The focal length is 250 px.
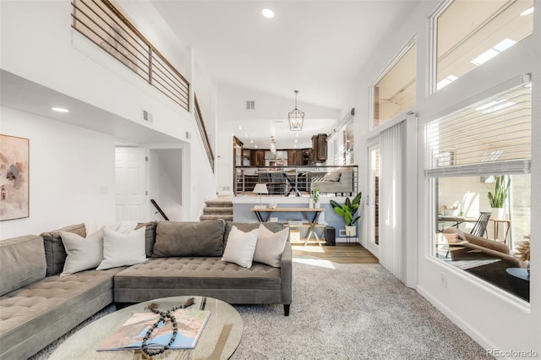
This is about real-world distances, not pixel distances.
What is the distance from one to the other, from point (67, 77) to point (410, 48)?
4298 millimetres

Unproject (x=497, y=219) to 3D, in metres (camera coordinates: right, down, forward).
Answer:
(1.93, 0.33, 2.17)

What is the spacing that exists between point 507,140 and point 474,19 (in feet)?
4.29

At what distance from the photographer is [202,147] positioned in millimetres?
6488

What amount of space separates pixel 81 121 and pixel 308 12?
3612 millimetres

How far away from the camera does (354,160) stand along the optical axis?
243 inches

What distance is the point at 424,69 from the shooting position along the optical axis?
121 inches

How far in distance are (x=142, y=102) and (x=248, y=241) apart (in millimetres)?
2815

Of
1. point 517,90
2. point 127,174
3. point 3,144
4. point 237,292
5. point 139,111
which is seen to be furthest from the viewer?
point 127,174

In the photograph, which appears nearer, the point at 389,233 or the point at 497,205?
the point at 497,205

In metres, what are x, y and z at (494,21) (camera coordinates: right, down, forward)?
(1.95, -1.37, 2.21)

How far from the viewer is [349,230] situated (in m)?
5.57

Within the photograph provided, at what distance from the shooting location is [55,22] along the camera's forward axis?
2473 millimetres

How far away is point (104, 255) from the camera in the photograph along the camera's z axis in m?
2.81

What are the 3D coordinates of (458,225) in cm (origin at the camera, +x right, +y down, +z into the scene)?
(198, 48, 269)

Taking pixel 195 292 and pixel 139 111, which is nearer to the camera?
pixel 195 292

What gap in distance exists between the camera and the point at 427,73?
3.05 meters

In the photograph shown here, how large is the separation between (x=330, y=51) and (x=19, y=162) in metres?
4.90

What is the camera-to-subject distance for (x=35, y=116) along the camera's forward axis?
11.3ft

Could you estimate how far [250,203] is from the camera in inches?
240

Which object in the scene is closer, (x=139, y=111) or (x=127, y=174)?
(x=139, y=111)

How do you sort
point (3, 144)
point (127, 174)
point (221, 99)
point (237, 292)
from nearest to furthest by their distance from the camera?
point (237, 292), point (3, 144), point (127, 174), point (221, 99)

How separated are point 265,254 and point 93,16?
5.63 meters
